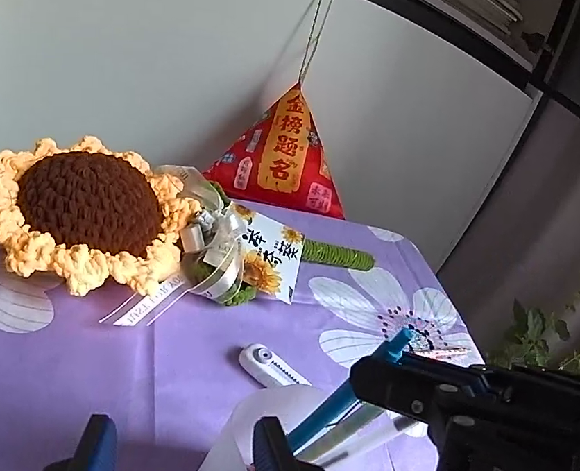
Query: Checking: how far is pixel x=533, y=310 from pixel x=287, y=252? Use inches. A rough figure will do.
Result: The distance is about 19 in.
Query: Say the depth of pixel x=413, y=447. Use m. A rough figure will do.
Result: Close to 0.34 m.
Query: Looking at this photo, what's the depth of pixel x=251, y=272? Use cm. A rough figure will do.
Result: It's about 39 cm away.
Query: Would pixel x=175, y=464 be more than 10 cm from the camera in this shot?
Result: Yes.
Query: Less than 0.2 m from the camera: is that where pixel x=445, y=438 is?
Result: Yes.
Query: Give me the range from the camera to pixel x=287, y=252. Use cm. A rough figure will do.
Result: About 44 cm.
